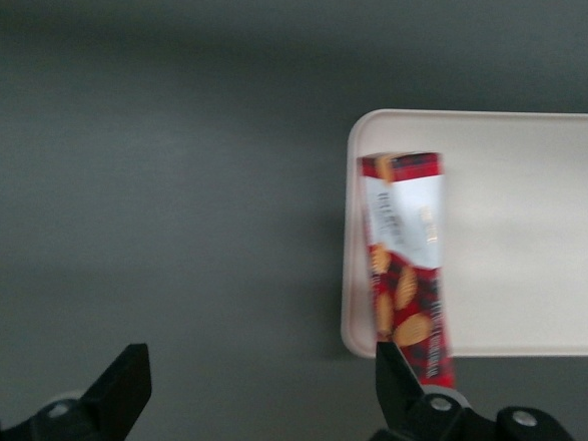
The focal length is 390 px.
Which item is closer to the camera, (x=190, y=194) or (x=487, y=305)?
(x=190, y=194)

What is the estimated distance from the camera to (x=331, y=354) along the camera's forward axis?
429 mm

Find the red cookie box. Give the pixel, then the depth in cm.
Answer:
(406, 267), 32.7 cm

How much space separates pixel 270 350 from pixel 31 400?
0.268m

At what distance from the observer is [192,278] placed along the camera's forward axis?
1.345ft

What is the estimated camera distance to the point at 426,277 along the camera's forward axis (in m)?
0.319

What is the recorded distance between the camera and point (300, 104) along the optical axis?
39.4cm

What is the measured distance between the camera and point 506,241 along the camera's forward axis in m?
0.422

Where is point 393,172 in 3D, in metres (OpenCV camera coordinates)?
(0.080, -0.038, 0.315)

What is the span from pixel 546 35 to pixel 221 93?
1.097 ft

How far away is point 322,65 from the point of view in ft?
1.277

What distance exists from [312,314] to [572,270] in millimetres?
292

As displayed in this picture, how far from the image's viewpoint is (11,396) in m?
0.417

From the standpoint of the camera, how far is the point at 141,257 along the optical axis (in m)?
0.404

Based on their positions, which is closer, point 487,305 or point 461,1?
point 461,1

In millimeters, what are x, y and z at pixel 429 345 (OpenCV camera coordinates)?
(115, 106, 330)

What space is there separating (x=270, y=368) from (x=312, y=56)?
13.07 inches

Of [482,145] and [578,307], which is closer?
[482,145]
